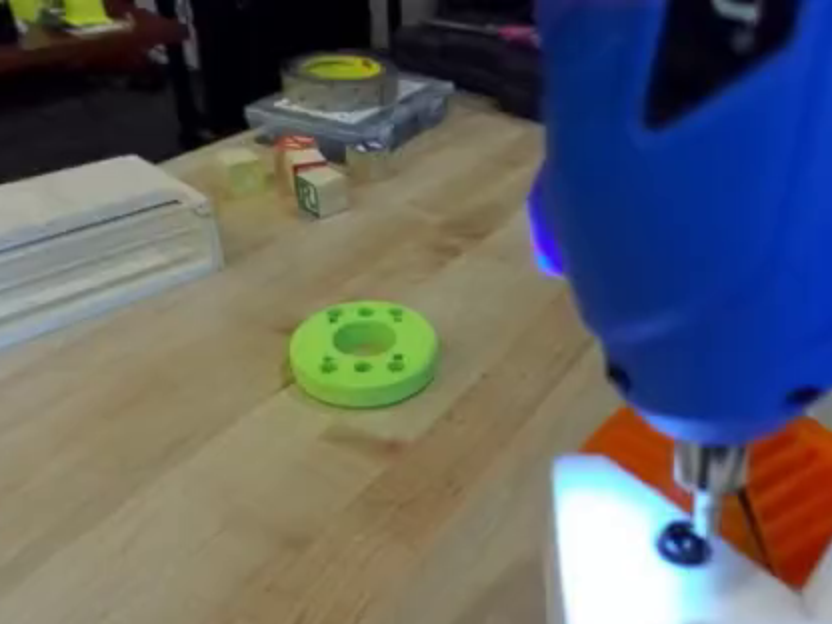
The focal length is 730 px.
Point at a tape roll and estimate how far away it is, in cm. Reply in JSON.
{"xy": [333, 81], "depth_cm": 69.1}
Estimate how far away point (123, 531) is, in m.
0.339
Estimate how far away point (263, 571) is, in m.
0.328
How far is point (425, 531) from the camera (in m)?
0.352
